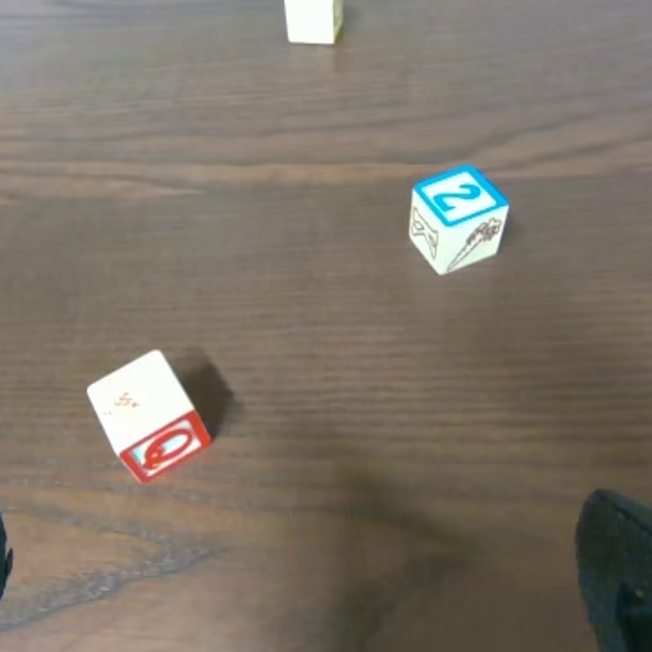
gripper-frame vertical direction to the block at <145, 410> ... down
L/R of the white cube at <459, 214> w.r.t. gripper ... right
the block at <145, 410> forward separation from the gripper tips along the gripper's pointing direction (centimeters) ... 10.2
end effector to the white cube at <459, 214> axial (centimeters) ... 16.2
